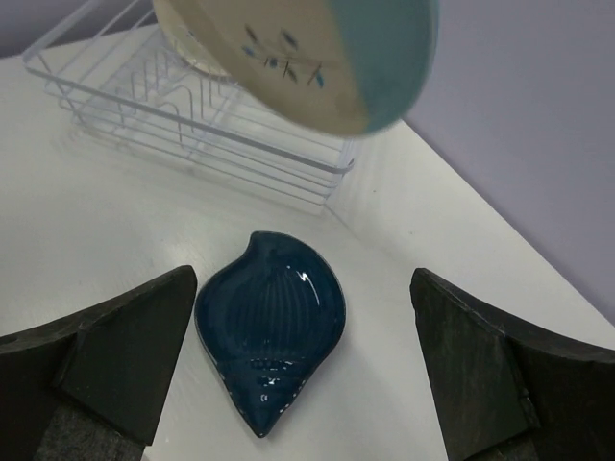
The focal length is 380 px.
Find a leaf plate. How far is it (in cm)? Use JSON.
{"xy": [271, 327], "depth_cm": 40.1}
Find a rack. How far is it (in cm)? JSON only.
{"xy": [193, 126], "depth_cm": 52.1}
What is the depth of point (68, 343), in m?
0.07
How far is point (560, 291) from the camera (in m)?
0.51
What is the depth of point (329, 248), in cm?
49.0
